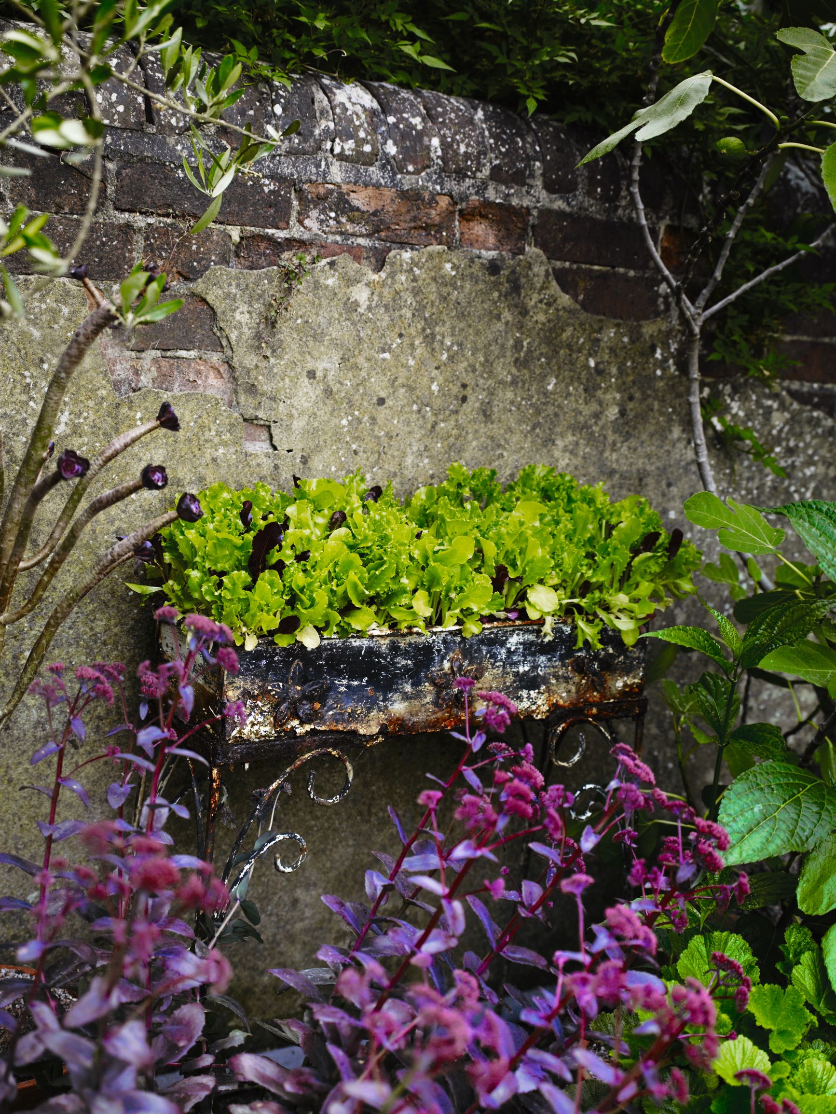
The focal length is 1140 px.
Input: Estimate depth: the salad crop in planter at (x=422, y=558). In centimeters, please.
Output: About 140.9 centimeters
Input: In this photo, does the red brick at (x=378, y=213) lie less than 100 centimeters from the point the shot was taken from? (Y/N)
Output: N
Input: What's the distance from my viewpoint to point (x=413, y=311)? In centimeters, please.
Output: About 164.6 centimeters
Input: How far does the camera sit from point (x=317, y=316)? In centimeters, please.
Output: About 158.2 centimeters
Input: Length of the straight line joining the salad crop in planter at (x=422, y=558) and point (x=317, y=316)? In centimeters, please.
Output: About 40.6 centimeters
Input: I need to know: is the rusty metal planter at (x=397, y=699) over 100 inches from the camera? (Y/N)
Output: N
